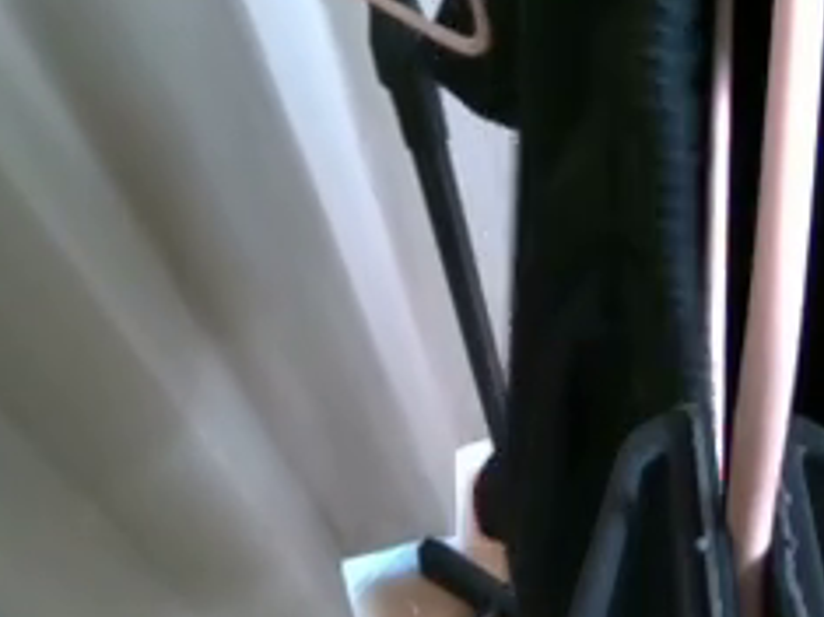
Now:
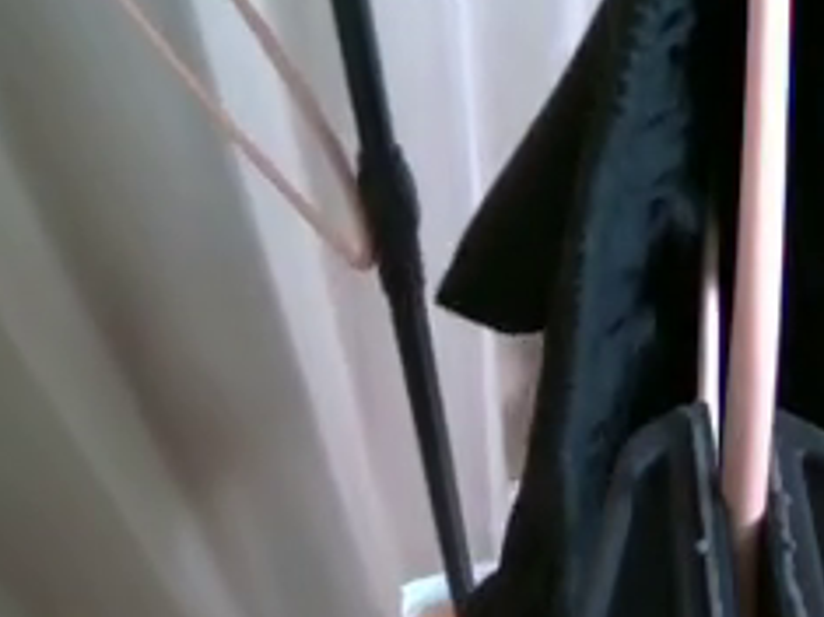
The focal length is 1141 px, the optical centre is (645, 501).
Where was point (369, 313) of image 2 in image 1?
[401, 172]
